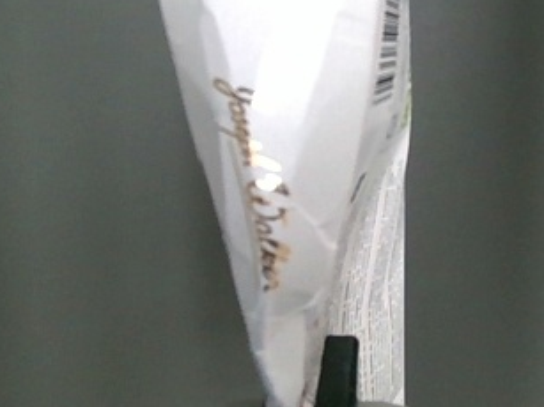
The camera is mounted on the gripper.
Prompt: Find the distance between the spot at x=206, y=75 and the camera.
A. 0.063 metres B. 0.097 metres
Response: B.

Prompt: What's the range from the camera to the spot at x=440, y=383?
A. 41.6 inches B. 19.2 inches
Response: B.

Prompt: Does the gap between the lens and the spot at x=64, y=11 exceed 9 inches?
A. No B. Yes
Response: B.

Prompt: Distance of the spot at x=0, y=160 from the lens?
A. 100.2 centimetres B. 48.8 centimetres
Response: B.

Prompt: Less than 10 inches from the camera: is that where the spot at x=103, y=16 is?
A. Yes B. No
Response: B.

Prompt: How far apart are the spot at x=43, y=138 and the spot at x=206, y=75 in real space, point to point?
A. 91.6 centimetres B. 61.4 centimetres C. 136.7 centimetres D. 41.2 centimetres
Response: D.

